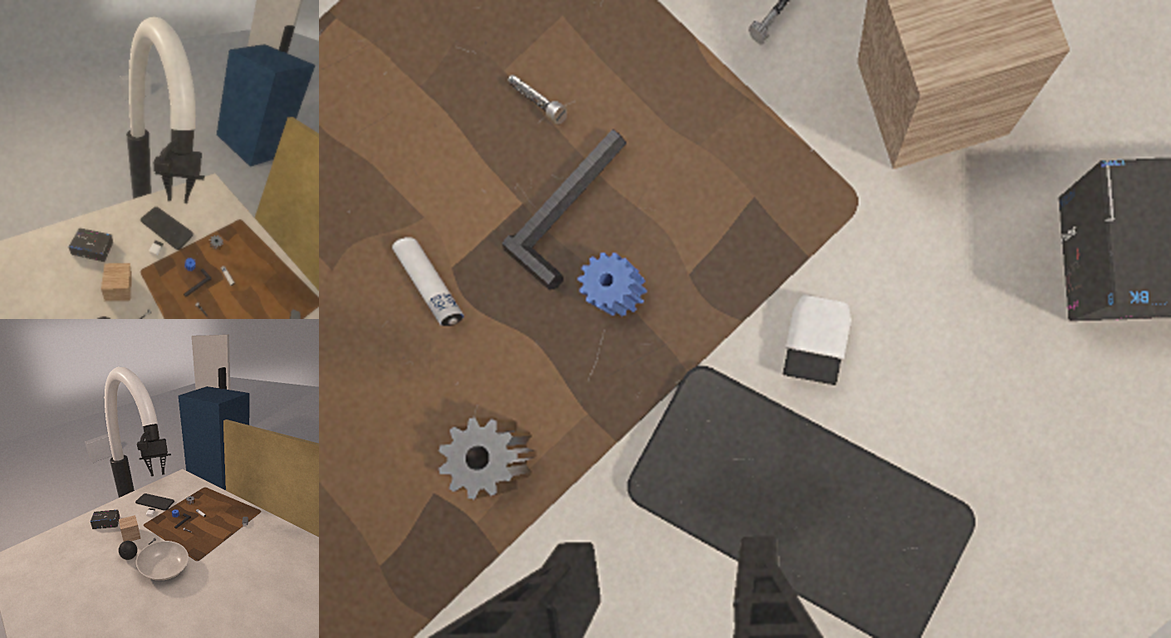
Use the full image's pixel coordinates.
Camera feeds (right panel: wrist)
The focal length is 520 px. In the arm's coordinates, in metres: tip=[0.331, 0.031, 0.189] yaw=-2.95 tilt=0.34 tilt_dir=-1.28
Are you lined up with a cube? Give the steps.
Cube: at (955, 49)
Spot straight below the gripper: (732, 499)
Gap right in the image ≈ 0.093 m
Gap up in the image ≈ 0.167 m
Image right, in the arm's axes = (cos(yaw), sin(yaw)) = (cos(-2.95), sin(-2.95)) = (-0.982, -0.190)
Image up, in the arm's axes = (-sin(yaw), cos(yaw)) = (0.190, -0.982)
Move = gap right * image right + gap up * image up = 0.093 * (-0.982, -0.190) + 0.167 * (0.190, -0.982) = (-0.060, -0.182) m
Target = tip + move = (0.331, 0.031) + (-0.060, -0.182) = (0.271, -0.151) m
Length of the move = sqrt((-0.060)^2 + (-0.182)^2) = 0.192 m
Lined up (within 0.02 m)? 0.192 >= 0.02, so no
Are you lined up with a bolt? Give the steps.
Bolt: at (550, 107)
Spot straight below the gripper: (732, 499)
Gap right in the image ≈ -0.080 m
Gap up in the image ≈ 0.184 m
Image right, in the arm's axes = (cos(yaw), sin(yaw)) = (cos(-2.95), sin(-2.95)) = (-0.982, -0.190)
Image up, in the arm's axes = (-sin(yaw), cos(yaw)) = (0.190, -0.982)
Move = gap right * image right + gap up * image up = -0.080 * (-0.982, -0.190) + 0.184 * (0.190, -0.982) = (0.114, -0.165) m
Target = tip + move = (0.331, 0.031) + (0.114, -0.165) = (0.445, -0.134) m
Length of the move = sqrt(0.114^2 + (-0.165)^2) = 0.201 m
Lined up (within 0.02 m)? 0.201 >= 0.02, so no
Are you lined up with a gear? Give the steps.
Gear: at (618, 292)
Spot straight below the gripper: (732, 499)
Gap right in the image ≈ -0.046 m
Gap up in the image ≈ 0.092 m
Image right, in the arm's axes = (cos(yaw), sin(yaw)) = (cos(-2.95), sin(-2.95)) = (-0.982, -0.190)
Image up, in the arm's axes = (-sin(yaw), cos(yaw)) = (0.190, -0.982)
Move = gap right * image right + gap up * image up = -0.046 * (-0.982, -0.190) + 0.092 * (0.190, -0.982) = (0.063, -0.082) m
Target = tip + move = (0.331, 0.031) + (0.063, -0.082) = (0.394, -0.051) m
Length of the move = sqrt(0.063^2 + (-0.082)^2) = 0.103 m
Lined up (within 0.02 m)? 0.103 >= 0.02, so no
